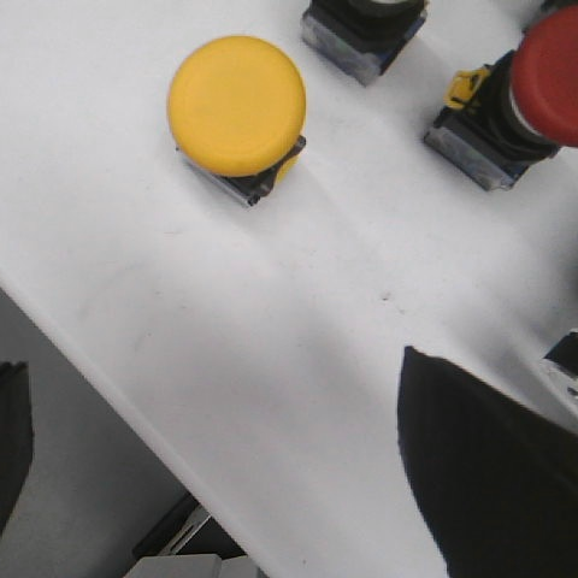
Input: Estimate the width of the yellow button at pixel 237,93: is it below 5 cm?
Output: yes
Input: The yellow button at pixel 237,93 stays where it is. Does the red button at pixel 555,59 need to be moved left or right to reach it?
Output: left
